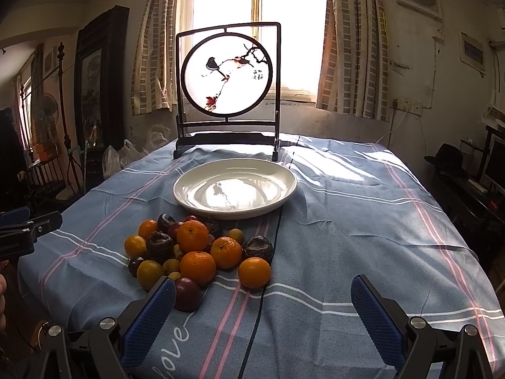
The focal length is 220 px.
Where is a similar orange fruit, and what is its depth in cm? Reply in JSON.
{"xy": [197, 265], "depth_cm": 24.1}
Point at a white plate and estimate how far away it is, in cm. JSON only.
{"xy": [228, 188], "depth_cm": 47.2}
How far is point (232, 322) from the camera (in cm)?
20.7
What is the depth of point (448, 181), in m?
0.903
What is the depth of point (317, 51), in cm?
103.8
